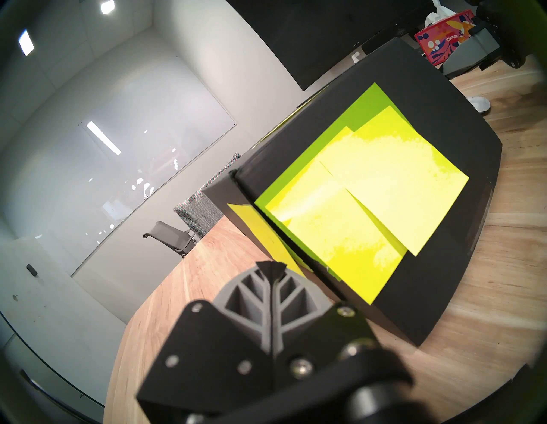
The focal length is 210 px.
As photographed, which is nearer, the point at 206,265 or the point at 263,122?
the point at 206,265

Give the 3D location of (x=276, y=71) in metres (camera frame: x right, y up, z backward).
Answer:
(0.038, 1.185, -1.673)

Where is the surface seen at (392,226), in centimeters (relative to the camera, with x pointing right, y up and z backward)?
(6.9, -0.9, -11.5)

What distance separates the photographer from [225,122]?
2695 millimetres

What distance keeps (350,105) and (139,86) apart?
3.055 meters

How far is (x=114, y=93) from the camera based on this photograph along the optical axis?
211.8 centimetres

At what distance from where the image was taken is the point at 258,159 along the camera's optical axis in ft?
0.375

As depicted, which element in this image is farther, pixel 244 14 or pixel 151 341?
pixel 244 14

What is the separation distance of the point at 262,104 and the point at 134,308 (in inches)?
109.78

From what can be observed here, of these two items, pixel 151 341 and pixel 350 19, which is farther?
pixel 350 19

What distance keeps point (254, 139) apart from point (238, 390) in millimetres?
2899

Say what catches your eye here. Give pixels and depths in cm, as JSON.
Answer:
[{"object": "notes", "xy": [355, 206], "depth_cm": 11.8}]

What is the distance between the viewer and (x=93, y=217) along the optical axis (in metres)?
2.078

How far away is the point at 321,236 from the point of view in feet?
0.372

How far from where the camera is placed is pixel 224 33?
1678mm

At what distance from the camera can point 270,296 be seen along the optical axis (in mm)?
91

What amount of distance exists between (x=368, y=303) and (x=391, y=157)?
89 millimetres

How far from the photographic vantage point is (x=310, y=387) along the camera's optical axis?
0.142 ft
